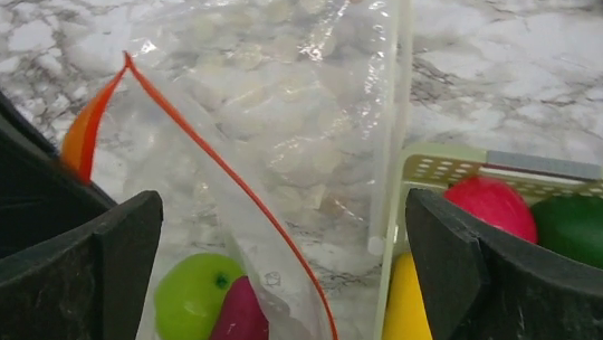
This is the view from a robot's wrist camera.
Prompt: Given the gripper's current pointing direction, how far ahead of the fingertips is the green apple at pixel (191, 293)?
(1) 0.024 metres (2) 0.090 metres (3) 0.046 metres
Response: 3

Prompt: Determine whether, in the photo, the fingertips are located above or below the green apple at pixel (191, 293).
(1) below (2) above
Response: 2

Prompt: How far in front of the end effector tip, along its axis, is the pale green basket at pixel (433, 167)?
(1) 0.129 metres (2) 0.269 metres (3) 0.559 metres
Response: 1

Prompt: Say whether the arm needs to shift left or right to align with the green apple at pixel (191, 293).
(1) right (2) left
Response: 2

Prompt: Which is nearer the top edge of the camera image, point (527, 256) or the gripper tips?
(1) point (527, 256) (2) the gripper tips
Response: 2

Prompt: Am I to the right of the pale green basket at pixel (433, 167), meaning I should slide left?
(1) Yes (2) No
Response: 2

